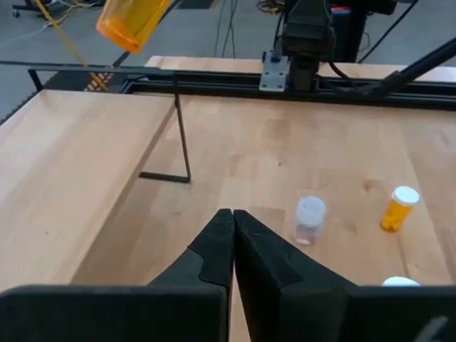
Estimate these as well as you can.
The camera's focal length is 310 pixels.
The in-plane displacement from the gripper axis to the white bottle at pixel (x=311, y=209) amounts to 0.111 metres right and 0.104 metres down.
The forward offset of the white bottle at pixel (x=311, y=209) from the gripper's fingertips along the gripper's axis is 0.223 metres.
